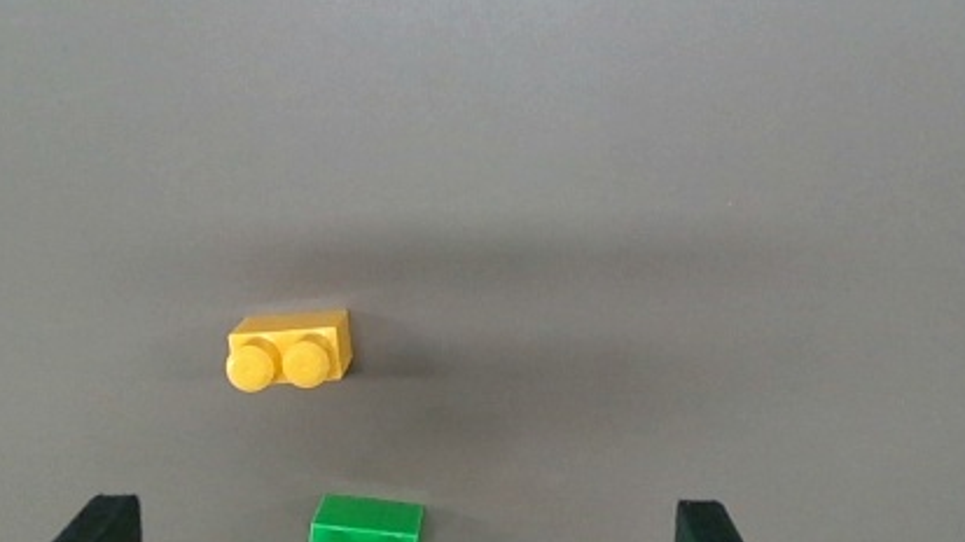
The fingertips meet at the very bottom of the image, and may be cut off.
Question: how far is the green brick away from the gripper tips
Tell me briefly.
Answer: It's 39.1 cm.

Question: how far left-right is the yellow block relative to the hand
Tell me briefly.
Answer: 8.1 cm left or so.

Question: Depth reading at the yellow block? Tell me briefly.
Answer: Maybe 49.6 cm.

